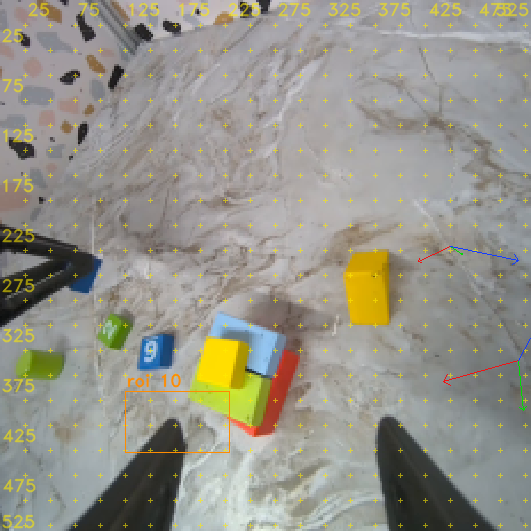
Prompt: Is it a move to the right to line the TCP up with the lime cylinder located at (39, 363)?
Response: no

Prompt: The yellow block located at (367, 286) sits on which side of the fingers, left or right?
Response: Confirmed: right.

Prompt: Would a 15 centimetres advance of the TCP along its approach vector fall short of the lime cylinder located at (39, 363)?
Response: yes

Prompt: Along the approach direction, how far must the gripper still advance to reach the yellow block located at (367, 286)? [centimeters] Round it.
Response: Looks like 13 centimetres.

